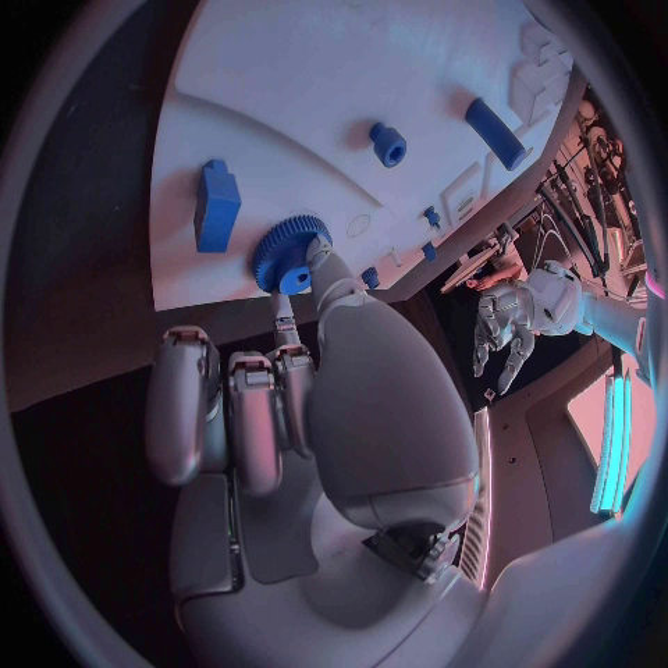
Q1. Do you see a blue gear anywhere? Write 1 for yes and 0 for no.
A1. 1

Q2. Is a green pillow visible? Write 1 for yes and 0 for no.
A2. 0

